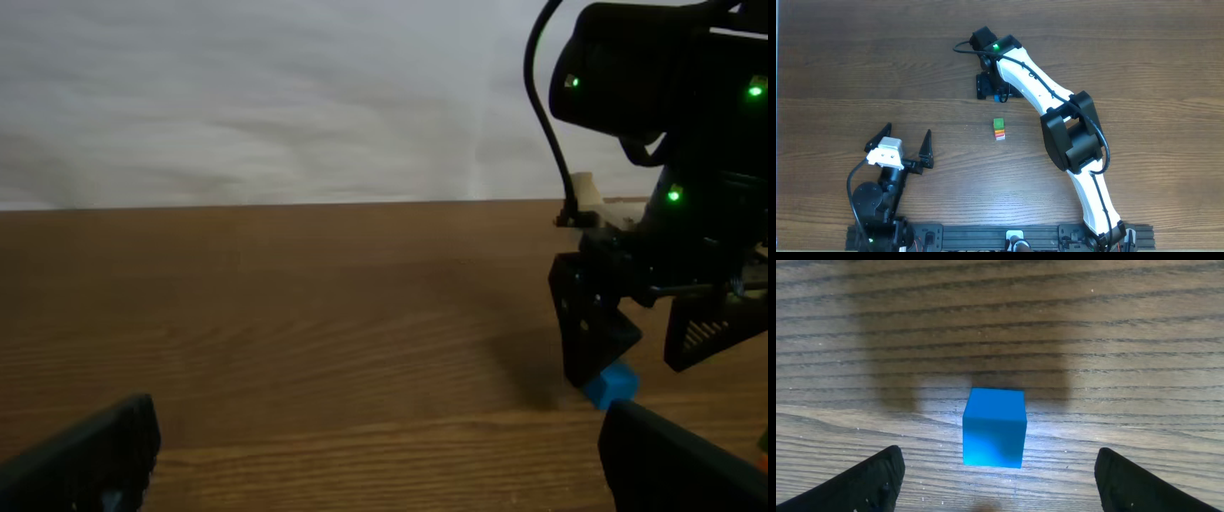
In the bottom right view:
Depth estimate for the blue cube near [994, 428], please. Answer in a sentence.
The camera is separated from the blue cube near [994, 428] by 0.093 m.
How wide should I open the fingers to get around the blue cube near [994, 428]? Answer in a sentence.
The blue cube near [994, 428] has a width of 0.026 m.
